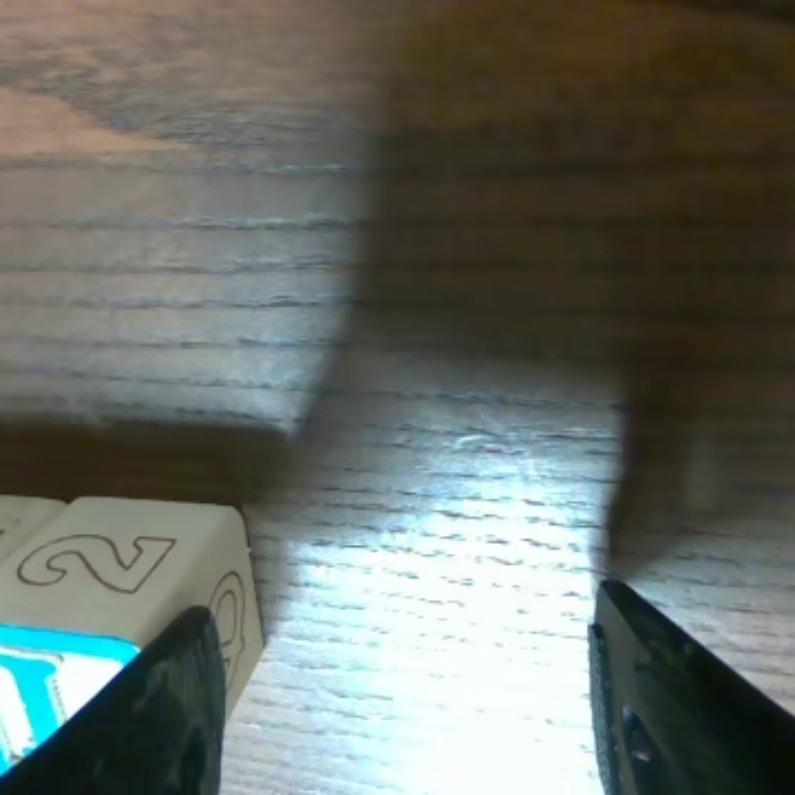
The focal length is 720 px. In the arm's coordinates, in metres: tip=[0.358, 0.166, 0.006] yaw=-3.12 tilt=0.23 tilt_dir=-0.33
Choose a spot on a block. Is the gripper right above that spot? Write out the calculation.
Block: at (131, 559)
Going straight down, the gripper lands at: (408, 587)
Error right in the picture ≈ -0.037 m
Error up in the picture ≈ 0.010 m
Picture right, in the arm's axes = (cos(yaw), sin(yaw)) = (cos(-3.12), sin(-3.12)) = (-1.000, -0.022)
Picture up, in the arm's axes = (-sin(yaw), cos(yaw)) = (0.022, -1.000)
Move = error right · picture right + error up · picture up = -0.037 · (-1.000, -0.022) + 0.010 · (0.022, -1.000) = (0.037, -0.009) m
New position = tip + move = (0.358, 0.166) + (0.037, -0.009) = (0.395, 0.157) m
Length of the move = √(0.037² + (-0.009)²) = 0.038 m
Lined up (within 0.02 m)? 0.038 ≥ 0.02, so no
